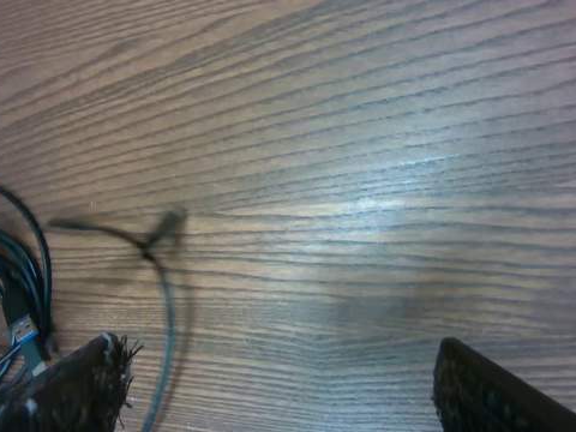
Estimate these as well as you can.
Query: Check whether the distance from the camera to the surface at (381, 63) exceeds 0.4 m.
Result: no
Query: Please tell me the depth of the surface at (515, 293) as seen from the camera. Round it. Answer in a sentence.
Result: Seen from the camera, the surface at (515, 293) lies at a depth of 0.19 m.
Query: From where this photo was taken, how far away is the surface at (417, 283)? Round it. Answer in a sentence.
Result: The camera sees the surface at (417, 283) at a depth of 0.20 m.
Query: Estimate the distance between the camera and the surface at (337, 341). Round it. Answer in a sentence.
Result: The camera is separated from the surface at (337, 341) by 0.21 m.
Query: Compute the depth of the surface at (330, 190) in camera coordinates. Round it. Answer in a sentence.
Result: The image puts the surface at (330, 190) at a depth of 0.22 m.
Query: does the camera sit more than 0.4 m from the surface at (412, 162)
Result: no
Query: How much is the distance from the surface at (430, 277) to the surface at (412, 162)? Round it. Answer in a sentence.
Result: Taking depth into account, the surface at (430, 277) and the surface at (412, 162) are 0.06 m apart.
